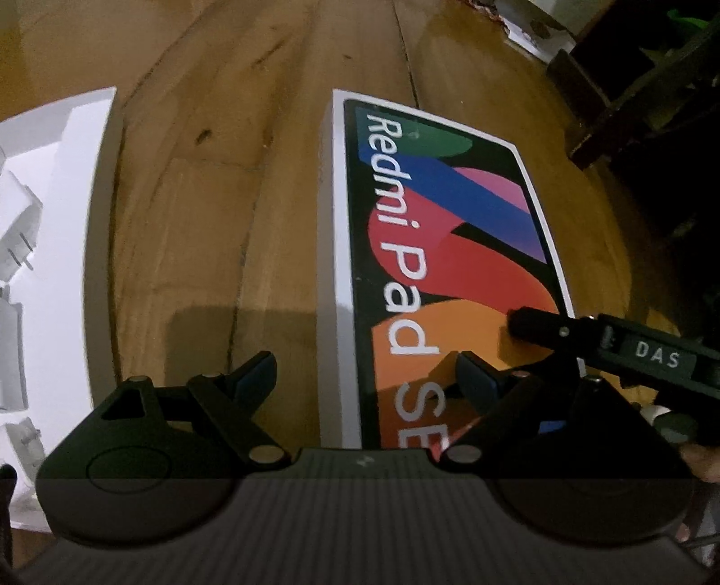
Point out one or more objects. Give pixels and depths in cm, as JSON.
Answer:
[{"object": "white open box tray", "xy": [76, 269], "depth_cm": 11.3}]

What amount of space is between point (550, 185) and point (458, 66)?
0.735 ft

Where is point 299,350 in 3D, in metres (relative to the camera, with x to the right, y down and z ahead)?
(-0.034, 0.036, 0.174)

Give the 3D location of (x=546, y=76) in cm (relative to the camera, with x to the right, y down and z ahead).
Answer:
(43.9, -49.2, 61.1)

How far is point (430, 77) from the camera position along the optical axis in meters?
0.35

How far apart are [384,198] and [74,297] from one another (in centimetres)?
16.6

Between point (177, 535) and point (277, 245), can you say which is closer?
point (177, 535)

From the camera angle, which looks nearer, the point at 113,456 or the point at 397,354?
the point at 113,456

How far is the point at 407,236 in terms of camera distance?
0.577 ft

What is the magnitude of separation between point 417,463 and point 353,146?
176 millimetres

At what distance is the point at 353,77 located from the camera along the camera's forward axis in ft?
0.97

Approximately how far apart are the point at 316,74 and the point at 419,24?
0.33 meters

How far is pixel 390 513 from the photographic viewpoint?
4.5cm

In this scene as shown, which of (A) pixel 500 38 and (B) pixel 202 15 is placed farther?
(A) pixel 500 38

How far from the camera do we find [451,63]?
0.40 metres

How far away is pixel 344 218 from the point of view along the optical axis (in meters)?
0.17

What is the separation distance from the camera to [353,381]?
5.28 inches

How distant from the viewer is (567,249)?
304 mm
